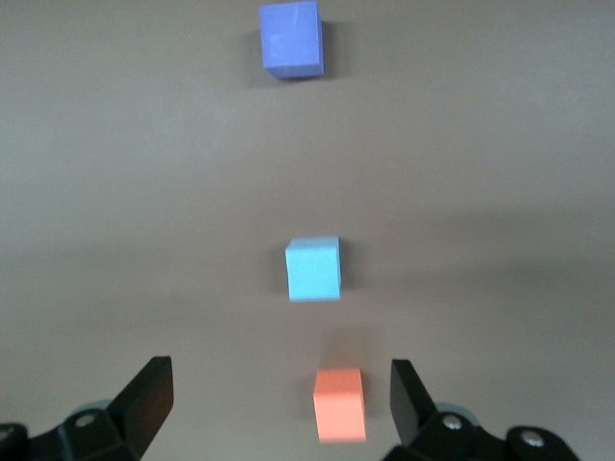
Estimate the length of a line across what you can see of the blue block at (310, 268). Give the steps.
Real span ≈ 6.1 cm
Edge pixels: (287, 270), (340, 267)
Span in the image = √((340 - 287)² + (270 - 267)²) = 53 px
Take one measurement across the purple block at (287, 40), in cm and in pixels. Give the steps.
Real span ≈ 6.2 cm
Edge pixels: (261, 43), (322, 37)
Span in the image = √((322 - 261)² + (43 - 37)²) = 61 px
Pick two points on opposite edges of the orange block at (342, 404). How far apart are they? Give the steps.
Real span ≈ 6.3 cm
Edge pixels: (314, 406), (364, 404)
Span in the image = √((364 - 314)² + (406 - 404)²) = 50 px
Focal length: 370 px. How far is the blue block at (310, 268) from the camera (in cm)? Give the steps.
Distance from the camera = focal length × real span / span in the image = 370 × 6.1 / 53 = 42.6 cm
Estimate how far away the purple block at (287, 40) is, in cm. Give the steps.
Distance from the camera = focal length × real span / span in the image = 370 × 6.2 / 61 = 37.6 cm
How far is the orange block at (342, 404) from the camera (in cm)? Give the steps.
Distance from the camera = focal length × real span / span in the image = 370 × 6.3 / 50 = 46.6 cm
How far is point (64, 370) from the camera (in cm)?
56.8
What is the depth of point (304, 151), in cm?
46.2
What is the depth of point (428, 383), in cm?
51.0
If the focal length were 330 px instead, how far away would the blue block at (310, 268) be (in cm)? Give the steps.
Distance from the camera = focal length × real span / span in the image = 330 × 6.1 / 53 = 38.0 cm
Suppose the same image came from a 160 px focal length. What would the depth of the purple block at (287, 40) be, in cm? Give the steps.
Distance from the camera = focal length × real span / span in the image = 160 × 6.2 / 61 = 16.3 cm
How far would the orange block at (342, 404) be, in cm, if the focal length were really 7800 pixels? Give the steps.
Distance from the camera = focal length × real span / span in the image = 7800 × 6.3 / 50 = 982.8 cm
